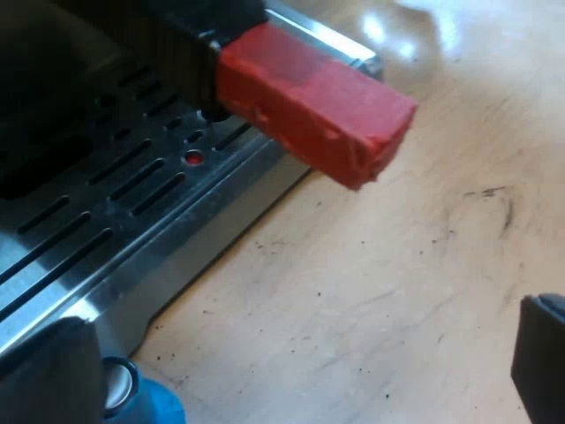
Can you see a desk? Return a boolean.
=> true
